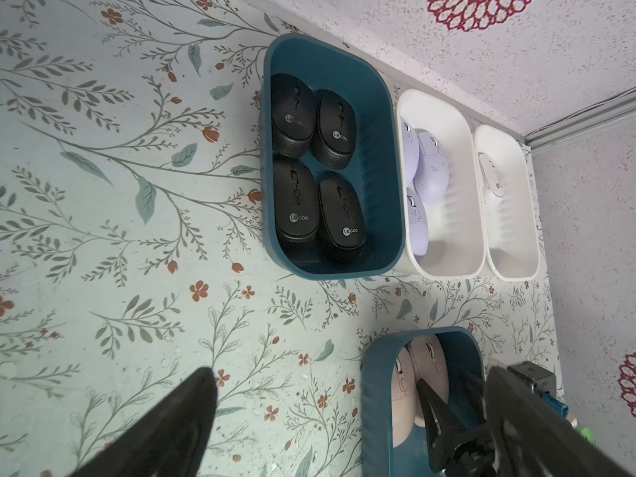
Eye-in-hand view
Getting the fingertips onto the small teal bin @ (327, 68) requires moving 33 mm left, 87 mm up and 328 mm forward.
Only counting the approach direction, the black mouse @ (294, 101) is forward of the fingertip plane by 292 mm.
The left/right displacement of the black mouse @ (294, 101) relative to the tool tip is 71 mm left.
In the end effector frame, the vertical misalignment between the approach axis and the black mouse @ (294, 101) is 55 mm up.
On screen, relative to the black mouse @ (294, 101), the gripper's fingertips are lower.
